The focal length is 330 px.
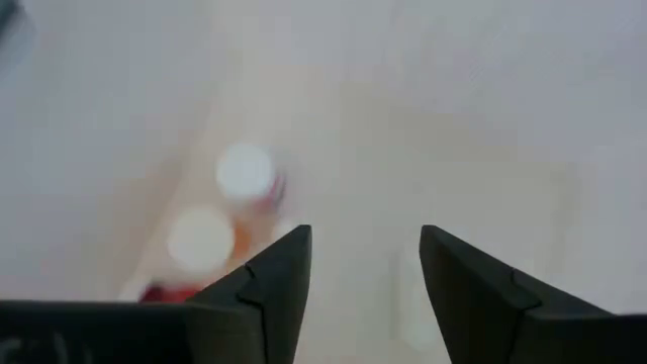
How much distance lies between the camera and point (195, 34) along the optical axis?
328mm

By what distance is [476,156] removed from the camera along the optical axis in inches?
12.14

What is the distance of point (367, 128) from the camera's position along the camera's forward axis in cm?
31.1

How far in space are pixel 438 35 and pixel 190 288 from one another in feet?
1.10

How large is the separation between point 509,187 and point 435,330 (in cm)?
14.6

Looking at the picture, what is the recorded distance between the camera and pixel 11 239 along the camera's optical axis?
0.28 metres

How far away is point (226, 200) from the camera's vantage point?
290mm

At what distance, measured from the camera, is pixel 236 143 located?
30.3cm

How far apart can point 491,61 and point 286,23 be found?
213 mm

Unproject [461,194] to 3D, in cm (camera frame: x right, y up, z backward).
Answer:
(12.4, -0.9, -29.9)

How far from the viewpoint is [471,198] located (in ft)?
0.98

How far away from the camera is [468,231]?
0.959ft

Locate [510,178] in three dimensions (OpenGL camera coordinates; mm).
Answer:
(172, 6, -304)

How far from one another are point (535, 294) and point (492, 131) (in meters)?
0.29

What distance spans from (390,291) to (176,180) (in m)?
0.21

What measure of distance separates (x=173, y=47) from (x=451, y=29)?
0.28 meters

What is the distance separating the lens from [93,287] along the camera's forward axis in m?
0.27

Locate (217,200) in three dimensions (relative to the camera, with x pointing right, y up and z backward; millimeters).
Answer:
(-96, -14, -290)

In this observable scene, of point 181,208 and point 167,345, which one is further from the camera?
point 181,208

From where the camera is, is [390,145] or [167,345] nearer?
[167,345]
